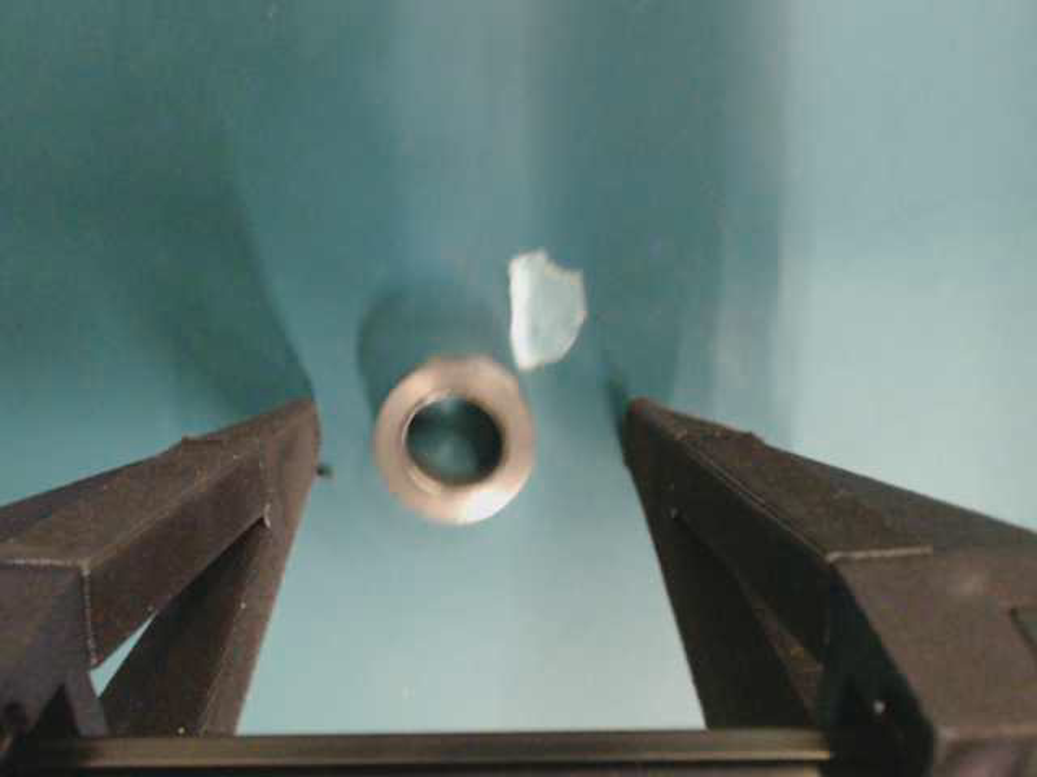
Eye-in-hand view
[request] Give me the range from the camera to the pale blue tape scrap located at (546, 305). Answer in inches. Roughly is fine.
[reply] ~6 inches
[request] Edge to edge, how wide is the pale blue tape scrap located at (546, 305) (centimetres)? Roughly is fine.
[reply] ~1 centimetre
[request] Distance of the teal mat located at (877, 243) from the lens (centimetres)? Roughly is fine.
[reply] ~15 centimetres
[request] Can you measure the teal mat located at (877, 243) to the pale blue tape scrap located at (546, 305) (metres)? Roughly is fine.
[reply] ~0.05 metres
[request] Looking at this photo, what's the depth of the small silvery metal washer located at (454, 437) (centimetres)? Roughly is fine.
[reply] ~16 centimetres
